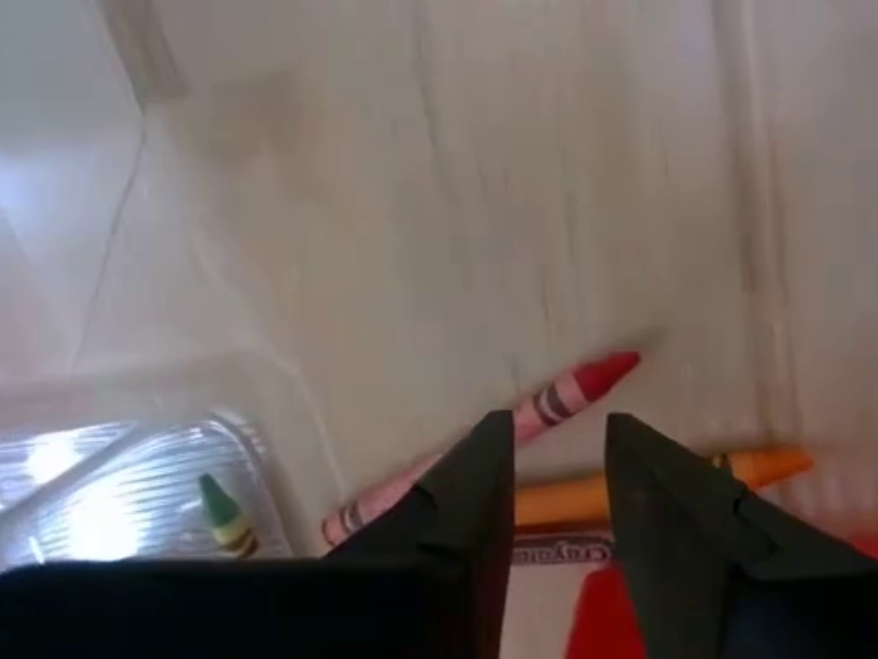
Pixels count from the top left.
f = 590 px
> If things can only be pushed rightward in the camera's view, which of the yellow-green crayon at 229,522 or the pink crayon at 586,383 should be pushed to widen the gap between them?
The pink crayon.
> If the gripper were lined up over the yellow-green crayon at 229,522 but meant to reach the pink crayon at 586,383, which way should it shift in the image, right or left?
Right.
